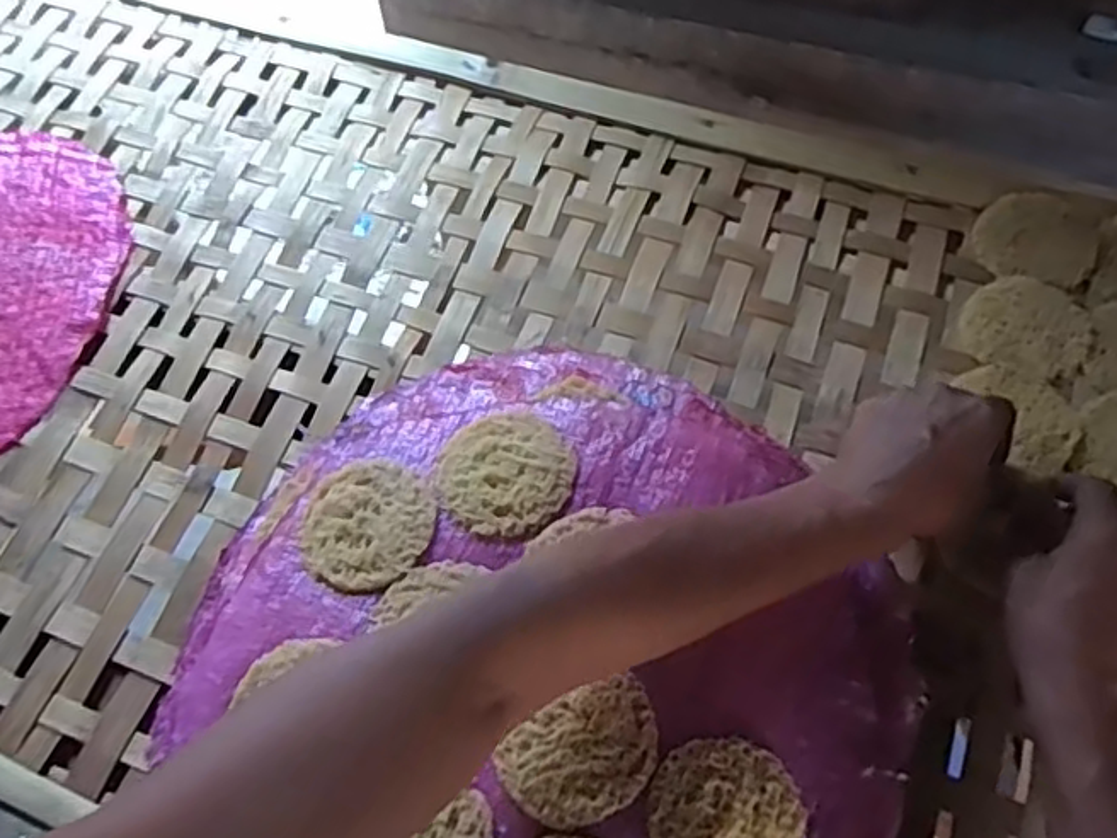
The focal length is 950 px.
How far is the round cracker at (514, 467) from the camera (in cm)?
55.0
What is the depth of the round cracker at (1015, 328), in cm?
62.7
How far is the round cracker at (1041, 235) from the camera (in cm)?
66.0
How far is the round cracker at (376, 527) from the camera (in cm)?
53.4
